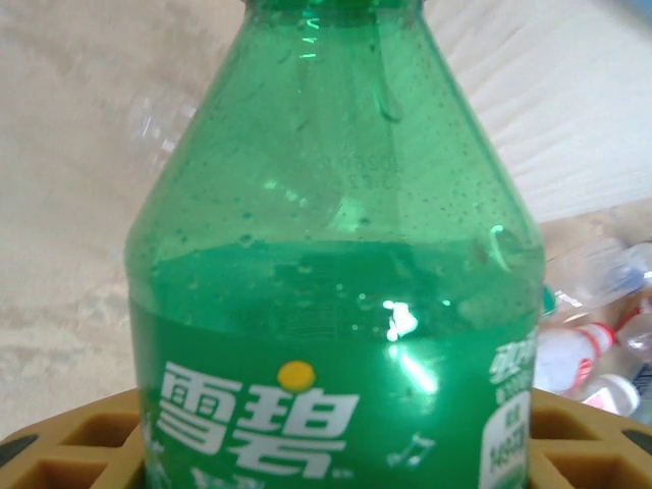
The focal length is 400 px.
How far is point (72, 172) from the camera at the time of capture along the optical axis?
0.815ft

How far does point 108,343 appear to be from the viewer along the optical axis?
0.23 metres

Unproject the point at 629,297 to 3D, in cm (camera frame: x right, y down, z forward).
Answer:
(36.7, 6.7, 46.9)

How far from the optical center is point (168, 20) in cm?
30.3

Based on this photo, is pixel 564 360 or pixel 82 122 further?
pixel 564 360

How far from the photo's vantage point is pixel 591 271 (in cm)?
42.7

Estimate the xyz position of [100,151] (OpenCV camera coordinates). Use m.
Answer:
(-0.146, -0.060, 0.259)

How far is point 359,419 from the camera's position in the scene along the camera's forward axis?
0.04m

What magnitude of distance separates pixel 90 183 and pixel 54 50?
0.313 feet

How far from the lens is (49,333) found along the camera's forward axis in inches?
8.80

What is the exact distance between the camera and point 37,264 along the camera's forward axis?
0.23 metres

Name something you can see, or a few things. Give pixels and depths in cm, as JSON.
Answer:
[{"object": "green bottle", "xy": [336, 256], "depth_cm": 5.1}]

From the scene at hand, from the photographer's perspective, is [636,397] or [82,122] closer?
[82,122]

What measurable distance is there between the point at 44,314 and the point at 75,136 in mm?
114

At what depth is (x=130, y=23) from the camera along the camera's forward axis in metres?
0.29

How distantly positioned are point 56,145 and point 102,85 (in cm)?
5.4

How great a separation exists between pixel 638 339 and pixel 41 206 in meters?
0.57

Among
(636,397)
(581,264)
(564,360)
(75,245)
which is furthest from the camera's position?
(581,264)
